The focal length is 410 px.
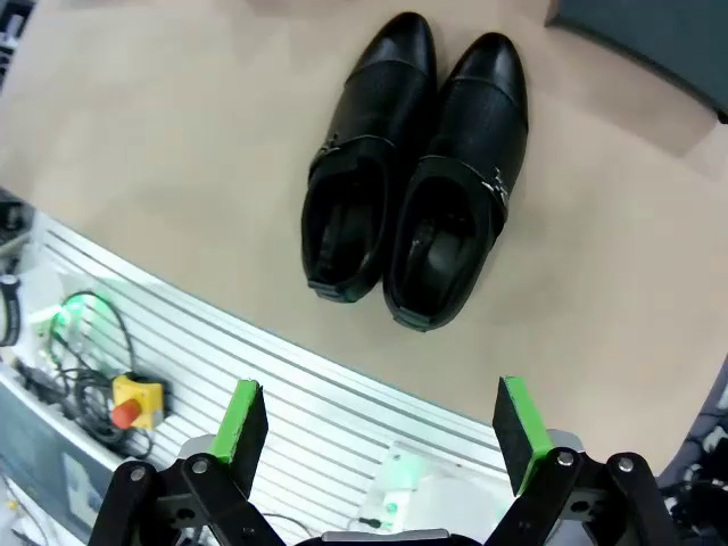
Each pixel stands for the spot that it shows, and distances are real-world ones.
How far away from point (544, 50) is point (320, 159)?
249 millimetres

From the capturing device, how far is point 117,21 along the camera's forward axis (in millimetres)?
428

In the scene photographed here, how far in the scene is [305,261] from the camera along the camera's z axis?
0.310 meters

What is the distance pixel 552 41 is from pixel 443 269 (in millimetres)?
264

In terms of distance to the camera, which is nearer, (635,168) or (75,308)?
(635,168)

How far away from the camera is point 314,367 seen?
0.559m

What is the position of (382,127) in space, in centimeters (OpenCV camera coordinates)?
(1.3, -11.5, 29.5)

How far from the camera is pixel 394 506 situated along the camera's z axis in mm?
520

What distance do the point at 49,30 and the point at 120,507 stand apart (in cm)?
78.6

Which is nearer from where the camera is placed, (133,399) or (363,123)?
(363,123)

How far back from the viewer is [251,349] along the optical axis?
57.7 cm

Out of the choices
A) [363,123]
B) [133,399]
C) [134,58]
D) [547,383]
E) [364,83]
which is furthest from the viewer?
[133,399]

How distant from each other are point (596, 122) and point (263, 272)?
364 mm

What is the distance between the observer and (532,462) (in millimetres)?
96

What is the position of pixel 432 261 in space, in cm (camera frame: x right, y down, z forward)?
(4.9, -1.5, 29.5)

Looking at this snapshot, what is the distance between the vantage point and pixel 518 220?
1.177 ft

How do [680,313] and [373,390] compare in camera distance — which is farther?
[373,390]

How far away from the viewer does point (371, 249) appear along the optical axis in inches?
11.73

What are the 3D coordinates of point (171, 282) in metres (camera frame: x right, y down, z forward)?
(-0.220, 0.002, 0.435)

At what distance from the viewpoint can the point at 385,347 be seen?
0.394m

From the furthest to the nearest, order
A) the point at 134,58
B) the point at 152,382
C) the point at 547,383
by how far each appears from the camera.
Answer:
the point at 152,382
the point at 134,58
the point at 547,383

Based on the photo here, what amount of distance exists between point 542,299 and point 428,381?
0.134 metres

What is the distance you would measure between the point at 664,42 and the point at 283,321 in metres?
0.456
